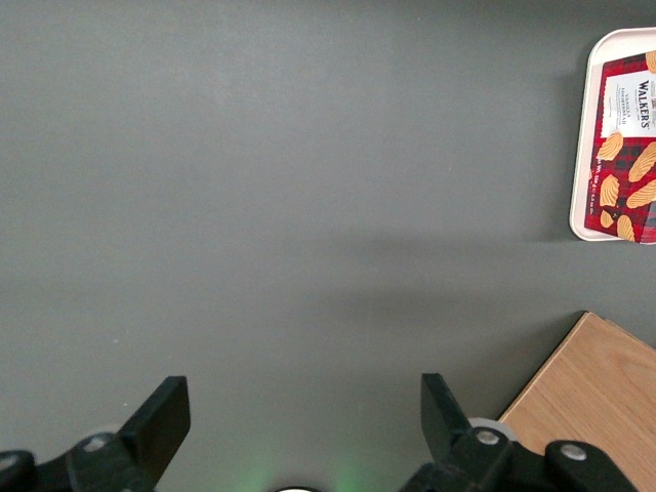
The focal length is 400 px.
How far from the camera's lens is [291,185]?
53.2cm

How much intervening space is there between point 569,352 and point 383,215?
33.6 centimetres

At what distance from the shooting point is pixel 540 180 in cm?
53.6

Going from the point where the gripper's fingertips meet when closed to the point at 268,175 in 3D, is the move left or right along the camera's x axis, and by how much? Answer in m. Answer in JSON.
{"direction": "left", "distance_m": 0.071}

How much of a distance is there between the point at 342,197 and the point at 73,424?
56.1 centimetres

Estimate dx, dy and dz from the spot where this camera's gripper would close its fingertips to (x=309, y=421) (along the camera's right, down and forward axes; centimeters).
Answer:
(-2.3, 22.1, 47.3)

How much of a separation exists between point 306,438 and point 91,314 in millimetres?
383

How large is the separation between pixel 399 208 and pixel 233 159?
0.758 ft

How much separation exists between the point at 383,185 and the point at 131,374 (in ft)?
1.557

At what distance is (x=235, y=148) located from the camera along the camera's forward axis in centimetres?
51.7

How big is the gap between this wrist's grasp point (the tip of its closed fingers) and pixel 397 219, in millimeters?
408

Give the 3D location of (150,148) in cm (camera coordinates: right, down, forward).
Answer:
(-23.6, -13.5, 51.6)

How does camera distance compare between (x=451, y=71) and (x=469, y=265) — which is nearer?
(x=451, y=71)

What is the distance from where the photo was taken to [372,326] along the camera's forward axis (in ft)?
1.939

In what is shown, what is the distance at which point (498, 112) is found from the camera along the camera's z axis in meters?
0.511

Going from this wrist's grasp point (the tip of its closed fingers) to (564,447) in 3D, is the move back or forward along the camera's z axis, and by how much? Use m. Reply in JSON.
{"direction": "back", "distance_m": 0.066}

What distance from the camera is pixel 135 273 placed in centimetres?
56.3

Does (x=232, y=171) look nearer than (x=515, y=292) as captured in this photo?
Yes

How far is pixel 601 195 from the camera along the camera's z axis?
0.517 m

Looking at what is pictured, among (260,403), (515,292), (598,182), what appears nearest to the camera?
(598,182)

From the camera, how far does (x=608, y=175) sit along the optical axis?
0.504 metres

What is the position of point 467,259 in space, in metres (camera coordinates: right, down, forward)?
(0.195, 0.012, 0.565)

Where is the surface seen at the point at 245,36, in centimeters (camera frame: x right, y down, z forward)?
(-10.4, -26.2, 48.1)

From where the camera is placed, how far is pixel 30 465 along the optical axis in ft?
0.324

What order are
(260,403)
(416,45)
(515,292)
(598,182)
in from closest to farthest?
(416,45) < (598,182) < (515,292) < (260,403)

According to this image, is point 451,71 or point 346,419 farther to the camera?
point 346,419

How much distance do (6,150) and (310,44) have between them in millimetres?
415
